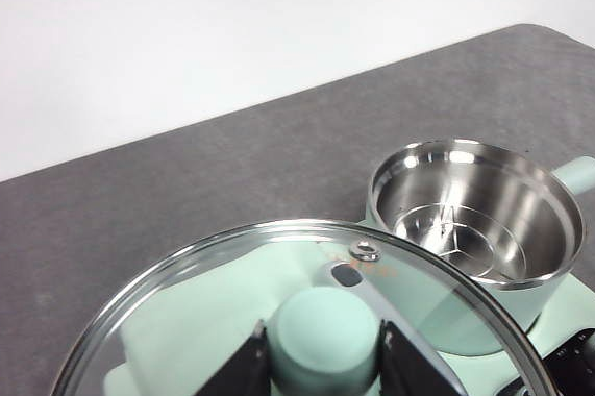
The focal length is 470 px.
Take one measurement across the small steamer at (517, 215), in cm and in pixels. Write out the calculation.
Real size ≈ 15.0 cm
Opposite edges: (412, 144), (576, 256)
Size in pixels = √((576 − 412)² + (256 − 144)²) = 199 px
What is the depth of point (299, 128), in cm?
65.2
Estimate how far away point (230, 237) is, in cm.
19.4
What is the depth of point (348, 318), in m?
0.118
